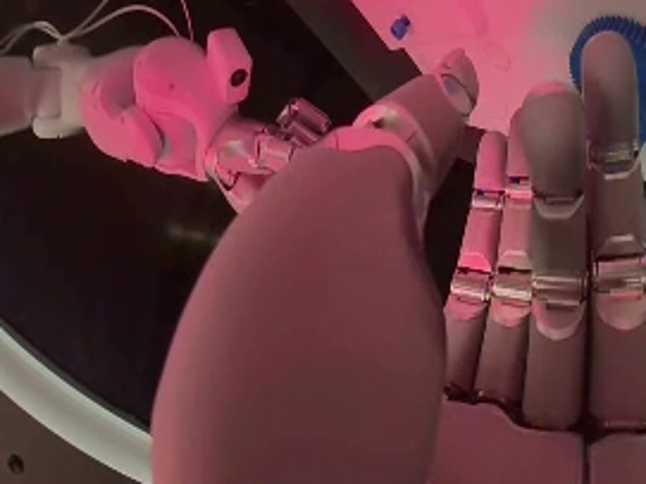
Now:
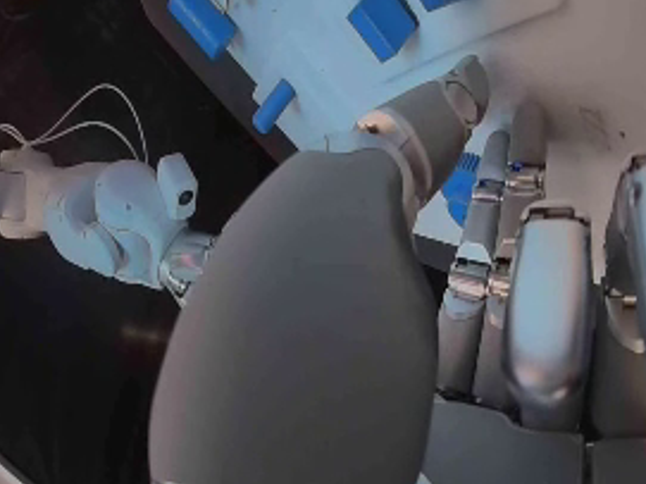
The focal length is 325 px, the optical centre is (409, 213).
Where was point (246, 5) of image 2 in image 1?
out of view
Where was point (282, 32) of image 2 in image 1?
out of view
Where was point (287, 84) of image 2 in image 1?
out of view
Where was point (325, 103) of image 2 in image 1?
out of view
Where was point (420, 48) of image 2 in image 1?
out of view
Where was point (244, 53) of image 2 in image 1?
out of view
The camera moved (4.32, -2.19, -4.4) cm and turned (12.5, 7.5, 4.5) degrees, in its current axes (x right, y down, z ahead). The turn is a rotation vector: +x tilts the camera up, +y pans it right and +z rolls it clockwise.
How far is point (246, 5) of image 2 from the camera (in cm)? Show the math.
In image 1: out of view, so can't triangulate
Estimated depth ~ 21.3 cm
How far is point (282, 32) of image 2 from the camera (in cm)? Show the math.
In image 1: out of view, so can't triangulate
Estimated depth ~ 21.1 cm
